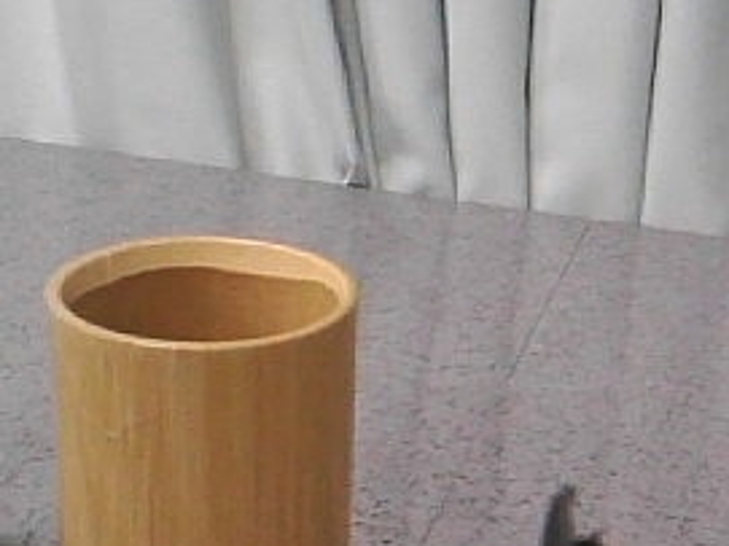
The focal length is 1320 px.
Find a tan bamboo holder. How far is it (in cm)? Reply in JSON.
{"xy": [203, 348], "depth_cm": 32.4}
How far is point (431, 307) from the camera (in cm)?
68.5
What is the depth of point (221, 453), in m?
0.335
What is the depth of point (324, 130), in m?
0.854
